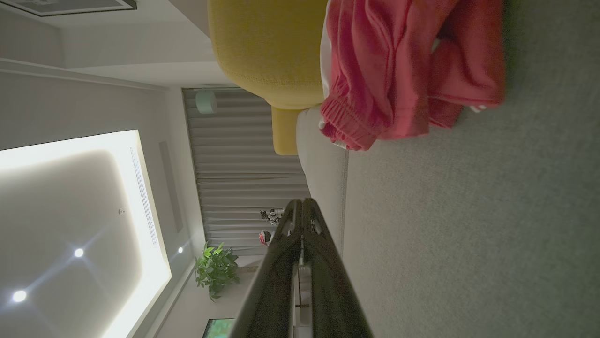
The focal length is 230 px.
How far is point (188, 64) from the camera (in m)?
1.794
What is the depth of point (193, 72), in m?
2.218
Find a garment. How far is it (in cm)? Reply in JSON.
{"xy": [403, 87], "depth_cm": 14.1}
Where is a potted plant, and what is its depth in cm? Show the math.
Pixel: (215, 264)
Opposite edges: (215, 248), (219, 297)
Size in pixels = sqrt((219 - 215)^2 + (297 - 248)^2) = 49 px
Physical size: about 74.2 cm
Distance from the camera = focal length * physical size / size in pixels = 230 * 74.2 / 49 = 348.3 cm
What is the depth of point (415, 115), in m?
0.134
